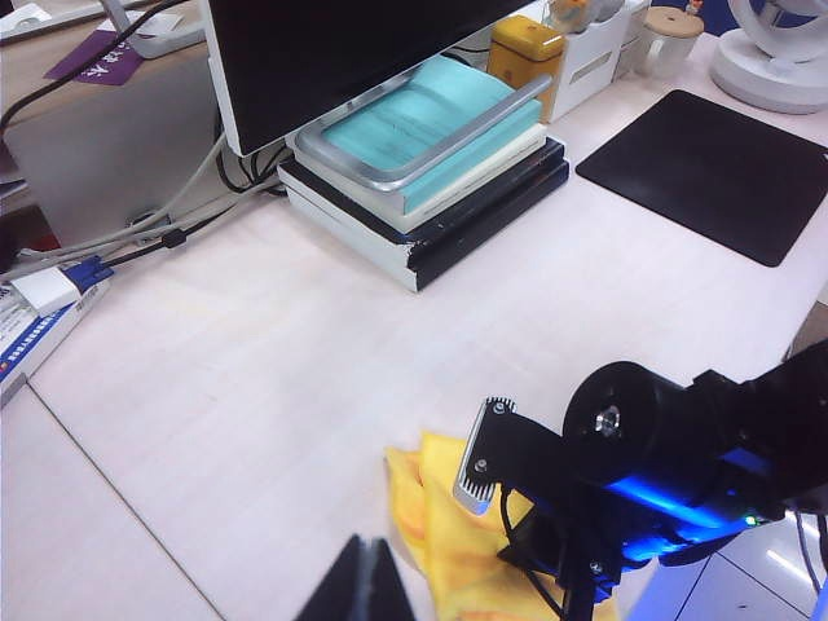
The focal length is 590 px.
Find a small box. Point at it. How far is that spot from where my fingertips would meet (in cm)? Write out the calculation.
Where the fingertips would meet: pixel (367, 547), depth ≈ 9.5 cm
Small box: pixel (527, 51), depth ≈ 75.1 cm
Ahead = object depth - fingertip depth = 75.1 - 9.5 = 65.6 cm
Right of the fingertips ≈ 13.9 cm
Down from the fingertips ≈ -37.0 cm
Straight-line distance = √(ahead² + right² + down²) = √(65.6² + 13.9² + (-37.0)²) = 76.6 cm
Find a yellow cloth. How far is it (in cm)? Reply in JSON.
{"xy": [456, 544], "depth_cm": 43.4}
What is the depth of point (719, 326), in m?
0.61
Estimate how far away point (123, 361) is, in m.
0.55
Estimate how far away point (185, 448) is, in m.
0.49
